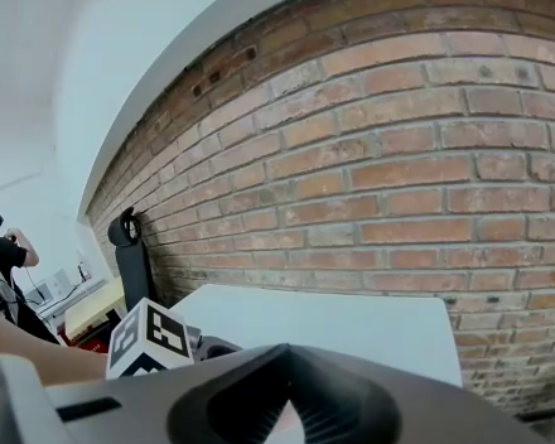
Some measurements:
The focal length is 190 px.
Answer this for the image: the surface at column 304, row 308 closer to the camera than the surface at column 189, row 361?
no
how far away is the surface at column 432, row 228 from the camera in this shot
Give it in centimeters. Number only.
29.6
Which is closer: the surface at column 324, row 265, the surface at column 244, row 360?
surface at column 244, row 360
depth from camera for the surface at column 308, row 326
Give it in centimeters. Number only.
36.2
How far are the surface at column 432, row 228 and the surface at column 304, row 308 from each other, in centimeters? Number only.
33.2
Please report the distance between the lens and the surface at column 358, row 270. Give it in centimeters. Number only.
39.5
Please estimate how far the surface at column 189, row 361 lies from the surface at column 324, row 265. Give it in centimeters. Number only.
35.4
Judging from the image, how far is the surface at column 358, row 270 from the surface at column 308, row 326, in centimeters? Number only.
16.9
